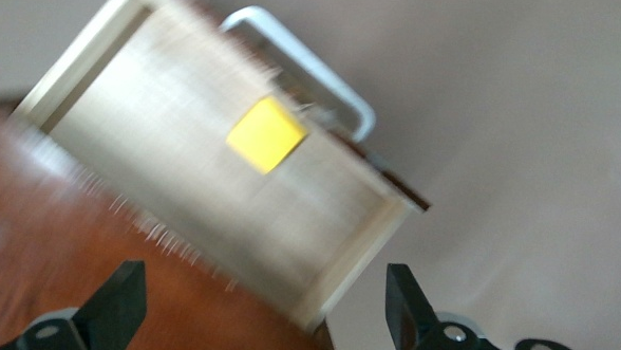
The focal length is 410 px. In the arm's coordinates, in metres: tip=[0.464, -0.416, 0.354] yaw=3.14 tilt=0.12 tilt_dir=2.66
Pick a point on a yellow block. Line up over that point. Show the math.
Yellow block: at (264, 136)
Going straight down, the gripper lands at: (256, 151)
Offset right in the picture ≈ 0.007 m
Offset up in the picture ≈ 0.014 m
Picture right, in the arm's axes = (cos(yaw), sin(yaw)) = (cos(3.14), sin(3.14)) = (-1.000, 0.002)
Picture up, in the arm's axes = (-sin(yaw), cos(yaw)) = (-0.002, -1.000)
Move = offset right * picture right + offset up * picture up = 0.007 * (-1.000, 0.002) + 0.014 * (-0.002, -1.000) = (-0.007, -0.014) m
Target = tip + move = (0.464, -0.416) + (-0.007, -0.014) = (0.457, -0.430) m
Distance to move = sqrt((-0.007)^2 + (-0.014)^2) = 0.016 m
Lined up before the move (within 0.02 m)? 0.016 < 0.02, so yes
